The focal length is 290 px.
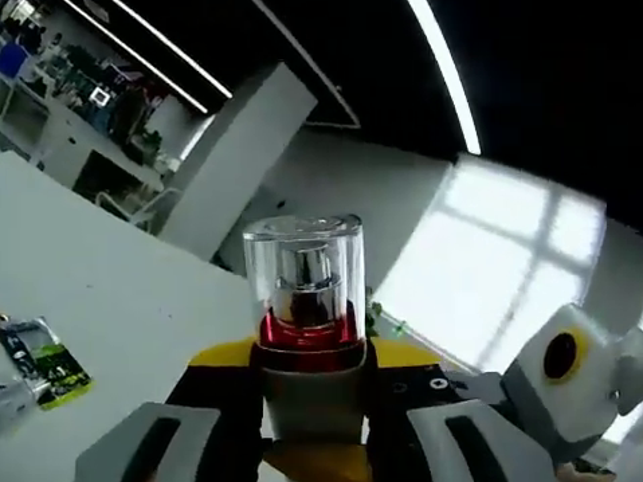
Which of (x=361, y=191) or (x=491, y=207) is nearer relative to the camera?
(x=491, y=207)

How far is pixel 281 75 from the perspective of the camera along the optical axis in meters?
2.763

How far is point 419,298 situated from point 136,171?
9.298 ft

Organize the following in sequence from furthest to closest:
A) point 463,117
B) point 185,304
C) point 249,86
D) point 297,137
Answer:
point 297,137 → point 249,86 → point 463,117 → point 185,304

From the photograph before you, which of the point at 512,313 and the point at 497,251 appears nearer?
the point at 512,313

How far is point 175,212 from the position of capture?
2.681 meters

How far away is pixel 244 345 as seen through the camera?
103 millimetres

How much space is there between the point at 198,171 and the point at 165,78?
3.762 m

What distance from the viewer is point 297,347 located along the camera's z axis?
3.54 inches

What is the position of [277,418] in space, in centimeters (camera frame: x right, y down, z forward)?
(-1.6, 7.0, 9.4)

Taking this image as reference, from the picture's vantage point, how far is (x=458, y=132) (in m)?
2.539

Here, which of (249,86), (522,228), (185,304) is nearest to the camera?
(185,304)

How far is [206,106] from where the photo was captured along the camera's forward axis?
17.330 feet

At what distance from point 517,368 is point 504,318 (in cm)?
237.4

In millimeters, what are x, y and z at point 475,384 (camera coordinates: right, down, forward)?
(91, 88, 135)

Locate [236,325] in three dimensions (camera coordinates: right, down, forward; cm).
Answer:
(-28.0, 28.9, 89.8)

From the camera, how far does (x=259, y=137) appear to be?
2.952m

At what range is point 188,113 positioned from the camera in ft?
16.988

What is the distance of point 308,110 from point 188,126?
3551 millimetres

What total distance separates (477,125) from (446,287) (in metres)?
1.425

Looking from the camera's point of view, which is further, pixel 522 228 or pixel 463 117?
pixel 522 228

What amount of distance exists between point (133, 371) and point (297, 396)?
0.487 m

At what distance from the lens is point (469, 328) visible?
2.096 metres
